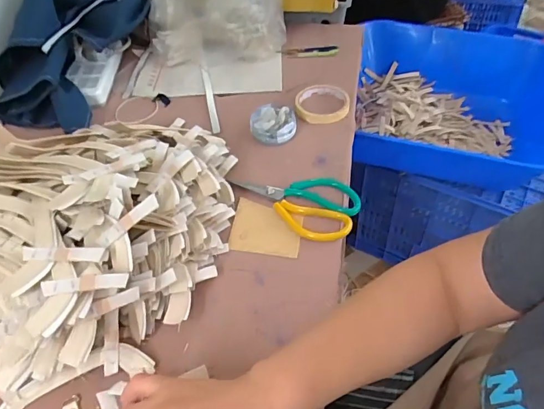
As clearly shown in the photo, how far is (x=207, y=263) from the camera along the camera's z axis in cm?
52.0

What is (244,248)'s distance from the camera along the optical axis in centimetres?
54.5

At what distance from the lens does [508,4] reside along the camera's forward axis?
1613mm

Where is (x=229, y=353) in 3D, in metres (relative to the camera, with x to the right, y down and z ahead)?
(-0.045, 0.157, 0.453)

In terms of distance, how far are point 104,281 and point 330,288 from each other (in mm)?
240

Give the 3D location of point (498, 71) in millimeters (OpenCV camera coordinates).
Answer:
(619, -362, 1147)

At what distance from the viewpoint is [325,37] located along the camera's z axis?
34.93 inches

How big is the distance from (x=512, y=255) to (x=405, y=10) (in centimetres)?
110.5

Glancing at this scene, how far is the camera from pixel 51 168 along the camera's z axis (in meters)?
0.484

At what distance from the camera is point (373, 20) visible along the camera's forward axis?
1.209 m

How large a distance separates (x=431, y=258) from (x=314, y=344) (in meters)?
0.133

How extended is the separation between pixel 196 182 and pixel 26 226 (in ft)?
0.599

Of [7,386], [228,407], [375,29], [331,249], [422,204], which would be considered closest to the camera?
[228,407]

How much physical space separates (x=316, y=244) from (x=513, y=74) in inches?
36.60

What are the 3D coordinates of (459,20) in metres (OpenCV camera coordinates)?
(0.549, -0.535, 1.233)

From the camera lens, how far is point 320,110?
0.720 m

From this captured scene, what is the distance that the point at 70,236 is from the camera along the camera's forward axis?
0.431m

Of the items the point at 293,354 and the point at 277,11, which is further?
the point at 277,11

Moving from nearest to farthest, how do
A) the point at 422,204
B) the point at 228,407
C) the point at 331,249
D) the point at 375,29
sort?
the point at 228,407, the point at 331,249, the point at 422,204, the point at 375,29

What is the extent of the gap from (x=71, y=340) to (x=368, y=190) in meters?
0.946

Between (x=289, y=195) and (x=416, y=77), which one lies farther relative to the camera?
(x=416, y=77)

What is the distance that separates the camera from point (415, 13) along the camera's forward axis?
122.4 centimetres

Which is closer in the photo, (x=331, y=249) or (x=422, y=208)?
(x=331, y=249)
